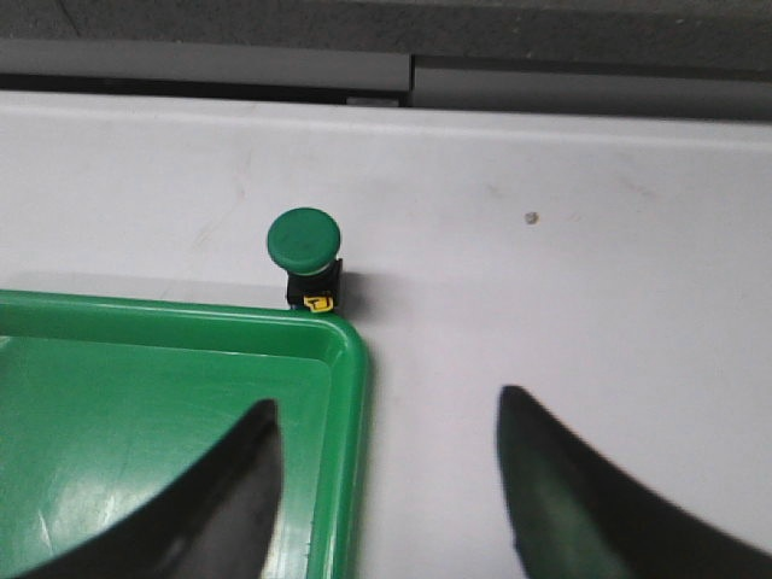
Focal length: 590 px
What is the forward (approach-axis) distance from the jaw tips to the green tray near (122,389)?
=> I'd say 202 millimeters.
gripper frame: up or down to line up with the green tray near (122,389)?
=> It's down.
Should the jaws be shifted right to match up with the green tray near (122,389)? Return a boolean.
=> false
